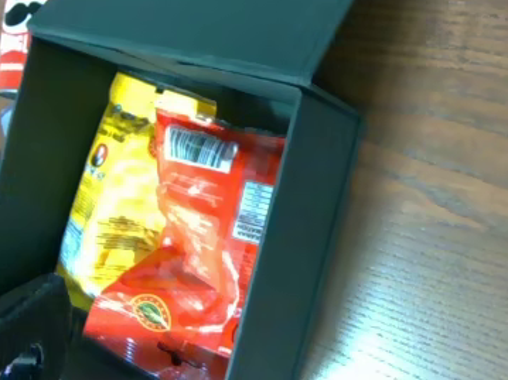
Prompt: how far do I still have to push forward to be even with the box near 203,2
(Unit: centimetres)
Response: Approx. 17.7 cm.

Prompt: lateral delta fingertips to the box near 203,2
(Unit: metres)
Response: Left by 0.045 m.

